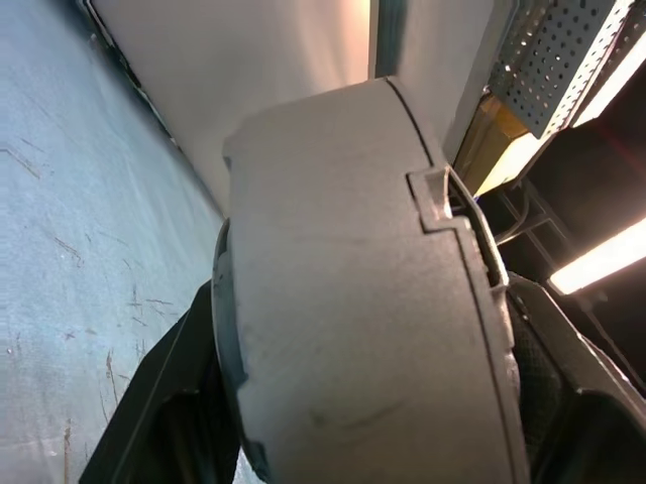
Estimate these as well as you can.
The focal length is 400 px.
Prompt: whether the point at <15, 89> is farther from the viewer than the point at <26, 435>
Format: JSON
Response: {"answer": true}

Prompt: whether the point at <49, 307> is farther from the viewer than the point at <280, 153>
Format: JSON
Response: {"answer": true}

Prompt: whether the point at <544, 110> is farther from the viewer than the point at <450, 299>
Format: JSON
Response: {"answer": true}

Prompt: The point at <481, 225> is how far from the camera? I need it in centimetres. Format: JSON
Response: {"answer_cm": 6.6}

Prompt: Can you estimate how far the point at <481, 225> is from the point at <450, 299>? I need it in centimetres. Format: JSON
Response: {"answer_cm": 1.5}

